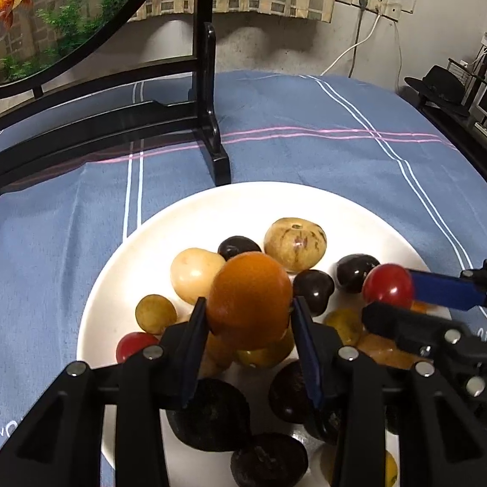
[request] Someone facing the camera is told to glance toward the black stand at 112,128. With 12 o'clock straight ahead, should they glance nearer 3 o'clock or 9 o'clock?
[reply] 3 o'clock
[request] In which direction, rightward or leftward from the camera, would a sideways sweep of the red fruit at 388,284 bring it into contact with the yellow-green fruit at 155,313?
[reply] Leftward
[request] If the image were flipped so that left becomes right, which side of the yellow-green fruit at 155,313 would the orange at 250,295 be on, left or right?
[reply] Left
